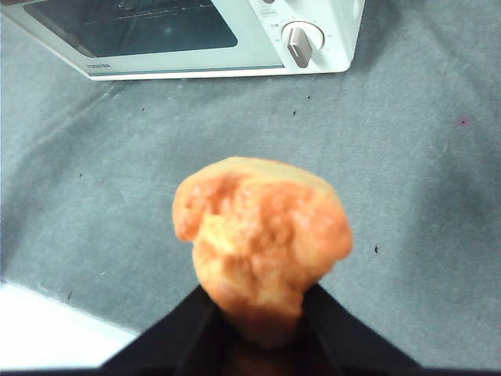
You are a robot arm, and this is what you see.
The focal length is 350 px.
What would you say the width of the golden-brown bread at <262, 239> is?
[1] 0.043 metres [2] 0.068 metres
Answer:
[1]
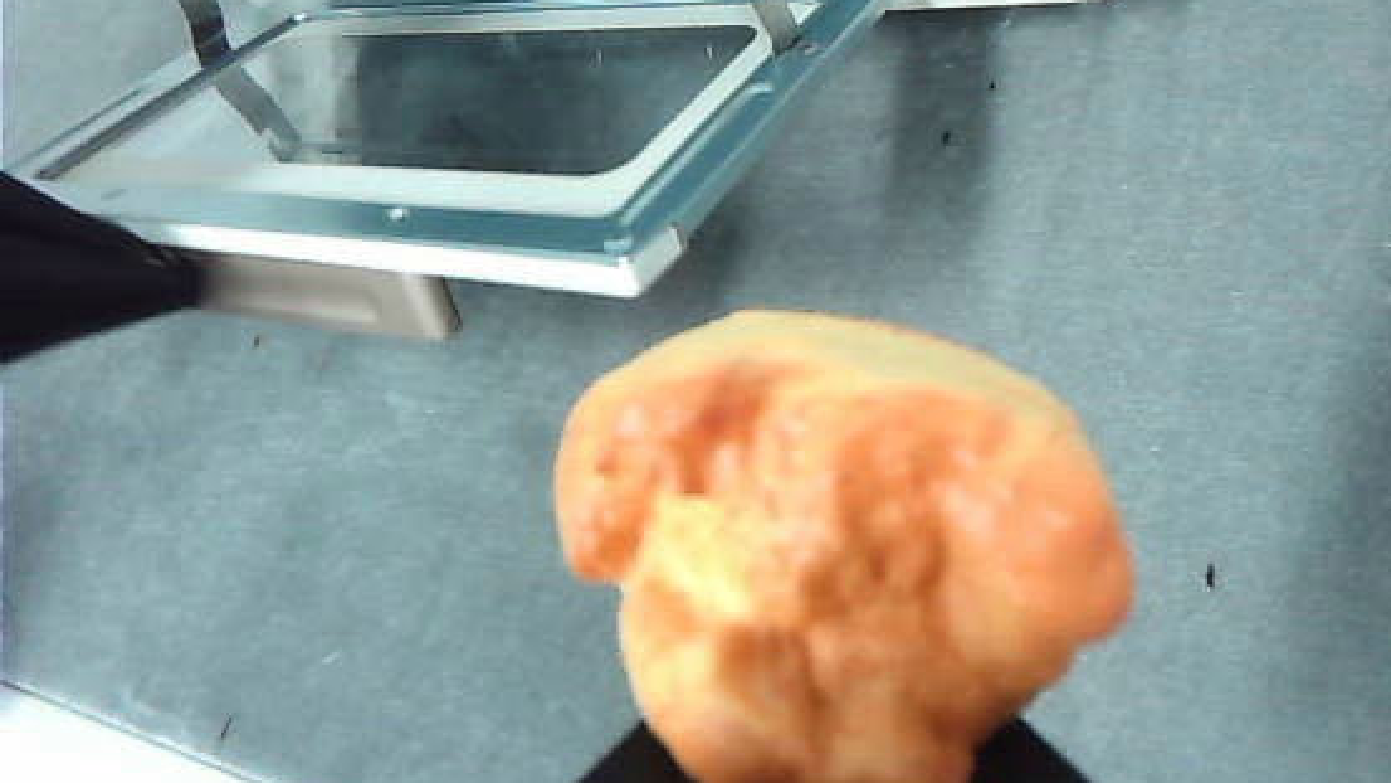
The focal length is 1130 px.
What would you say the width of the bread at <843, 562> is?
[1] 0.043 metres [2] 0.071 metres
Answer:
[1]
